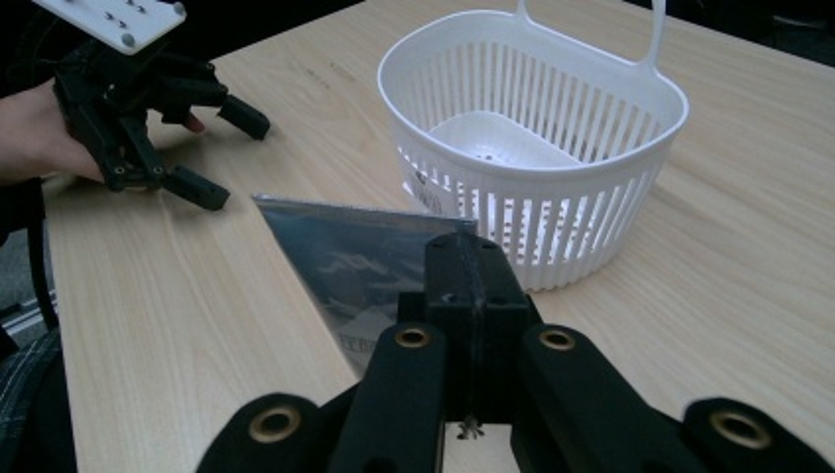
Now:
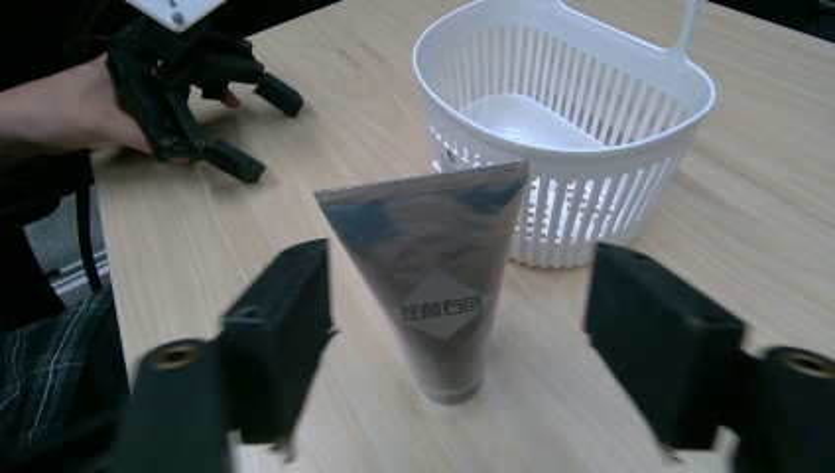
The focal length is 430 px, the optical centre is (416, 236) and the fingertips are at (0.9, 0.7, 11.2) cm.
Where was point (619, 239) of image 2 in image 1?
[599, 257]
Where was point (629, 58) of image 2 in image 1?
[599, 72]
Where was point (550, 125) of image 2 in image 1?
[523, 141]
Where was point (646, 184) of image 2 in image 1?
[624, 200]
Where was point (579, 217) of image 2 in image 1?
[557, 236]
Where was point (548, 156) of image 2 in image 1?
[520, 176]
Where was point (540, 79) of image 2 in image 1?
[511, 96]
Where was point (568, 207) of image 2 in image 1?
[544, 226]
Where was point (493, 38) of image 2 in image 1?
[461, 55]
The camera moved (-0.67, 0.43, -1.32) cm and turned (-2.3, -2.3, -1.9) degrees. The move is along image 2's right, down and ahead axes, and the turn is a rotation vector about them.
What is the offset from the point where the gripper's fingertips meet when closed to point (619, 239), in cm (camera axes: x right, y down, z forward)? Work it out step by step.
Same point in image 1: (599, 257)
Lens distortion: small
Corrected for the turn = (599, 257) rotated by (2.3, 2.3, 1.9) degrees = (619, 246)
Shift in y = 246 - 239 = 7 px, too small to triangulate
Depth ≈ 24.7 cm
Right of the camera = (x - centre x) * depth / focal length = (619 - 416) * 24.7 / 430 = 11.7 cm
Down from the camera = (y - centre y) * depth / focal length = (239 - 236) * 24.7 / 430 = 0.2 cm
Offset = (right, down, depth) - fingertips = (11.7, 0.2, 24.7) - (0.9, 0.7, 11.2) = (10.8, -0.5, 13.5) cm
Would closing now pinch that exact spot? no
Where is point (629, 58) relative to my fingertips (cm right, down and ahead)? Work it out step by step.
Same point in image 1: (599, 72)
Lens distortion: small
Corrected for the turn = (599, 72) rotated by (2.3, 2.3, 1.9) degrees = (629, 55)
Shift in y = 55 - 58 = -3 px, too small to triangulate
Depth ≈ 23.4 cm
Right of the camera ≈ 11.7 cm
Down from the camera ≈ -9.8 cm
Offset = (right, down, depth) - fingertips = (11.7, -9.8, 23.4) - (0.9, 0.7, 11.2) = (10.8, -10.5, 12.2) cm
Would closing now pinch that exact spot? no
